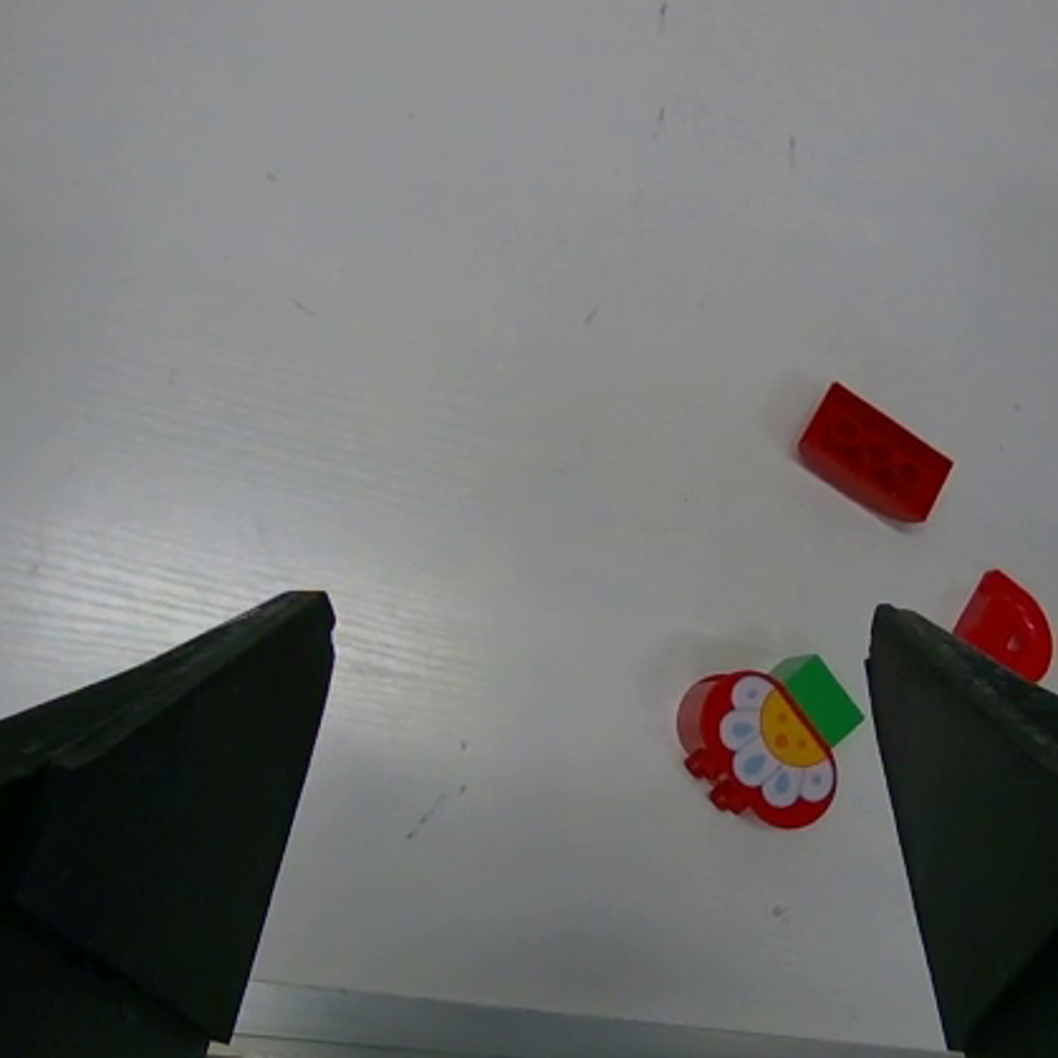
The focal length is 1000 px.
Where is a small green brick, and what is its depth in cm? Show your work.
Position in the image: (821, 698)
Endpoints: (793, 658), (849, 733)
Span in the image = sqrt((849 - 793)^2 + (733 - 658)^2) = 94 px
Physical span ≈ 3.5 cm
Distance = focal length * physical span / span in the image = 1000 * 3.5 / 94 = 37.2 cm
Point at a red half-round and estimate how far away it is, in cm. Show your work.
Position in the image: (1003, 624)
Endpoints: (971, 599), (1052, 650)
Span in the image = sqrt((1052 - 971)^2 + (650 - 599)^2) = 96 px
Physical span ≈ 4.1 cm
Distance = focal length * physical span / span in the image = 1000 * 4.1 / 96 = 42.7 cm
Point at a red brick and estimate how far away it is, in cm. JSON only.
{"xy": [874, 450], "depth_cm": 42.0}
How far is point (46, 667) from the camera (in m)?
0.342
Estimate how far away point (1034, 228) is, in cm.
48.6
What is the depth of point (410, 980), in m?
0.352
